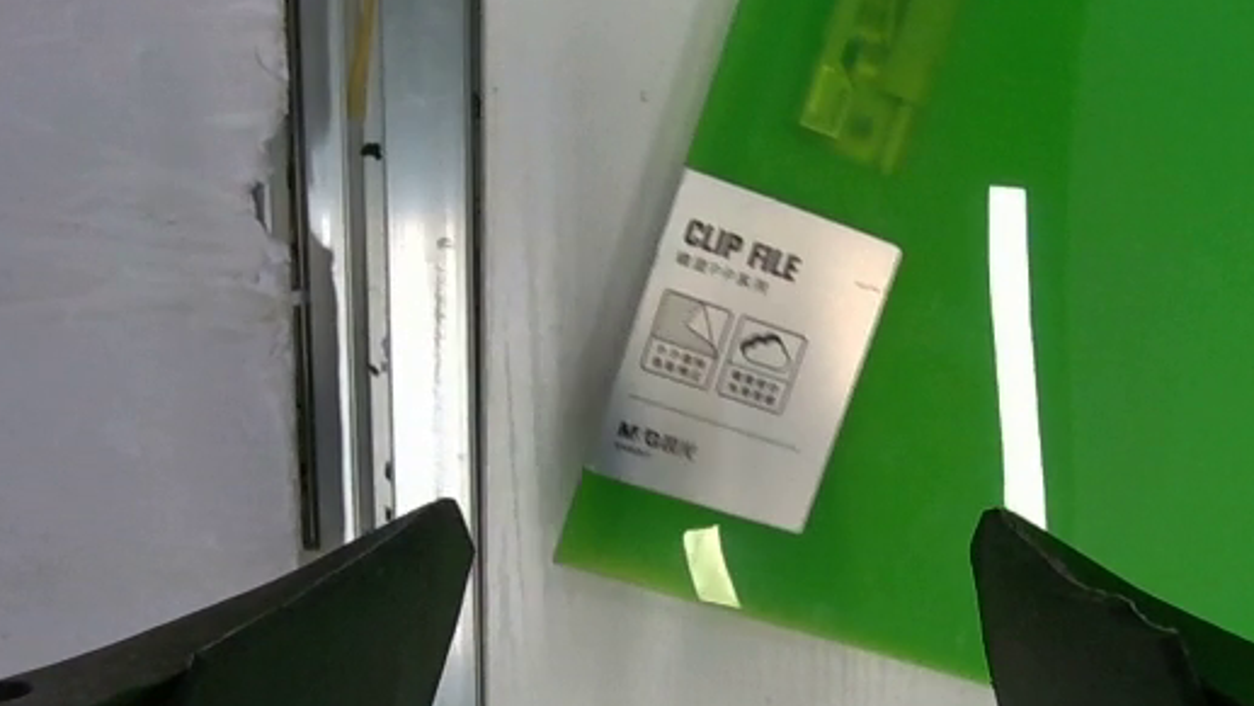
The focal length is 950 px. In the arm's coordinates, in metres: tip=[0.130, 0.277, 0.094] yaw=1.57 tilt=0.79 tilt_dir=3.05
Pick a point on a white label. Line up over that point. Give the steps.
White label: at (765, 292)
Spot straight below the gripper: (703, 463)
Gap right in the image: about 0.014 m
Gap up in the image: about 0.038 m
Image right, in the arm's axes = (cos(yaw), sin(yaw)) = (cos(1.57), sin(1.57)) = (0.001, 1.000)
Image up, in the arm's axes = (-sin(yaw), cos(yaw)) = (-1.000, 0.001)
Move = gap right * image right + gap up * image up = 0.014 * (0.001, 1.000) + 0.038 * (-1.000, 0.001) = (-0.038, 0.014) m
New position = tip + move = (0.130, 0.277) + (-0.038, 0.014) = (0.092, 0.291) m
Length of the move = sqrt((-0.038)^2 + 0.014^2) = 0.040 m
Lined up to begin with (within 0.02 m)? 0.040 >= 0.02, so no
